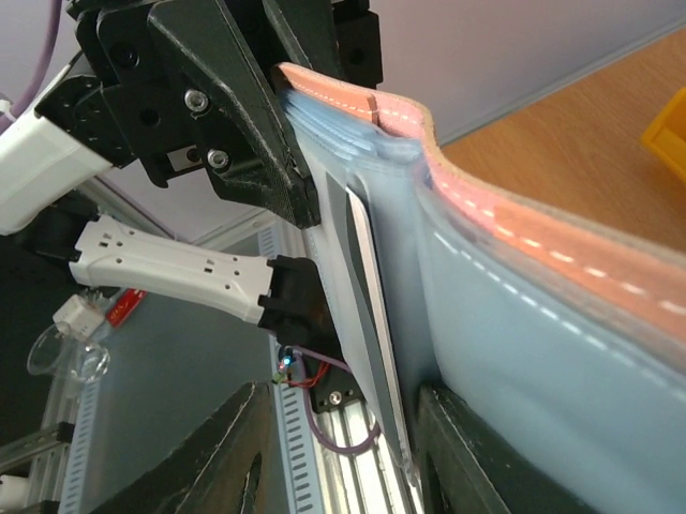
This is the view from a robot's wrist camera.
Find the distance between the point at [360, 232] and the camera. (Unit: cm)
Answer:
7.3 centimetres
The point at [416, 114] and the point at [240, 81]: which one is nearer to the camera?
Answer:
the point at [416, 114]
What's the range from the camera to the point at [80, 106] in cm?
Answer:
23.5 centimetres
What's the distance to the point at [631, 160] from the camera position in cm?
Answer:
52.5 centimetres
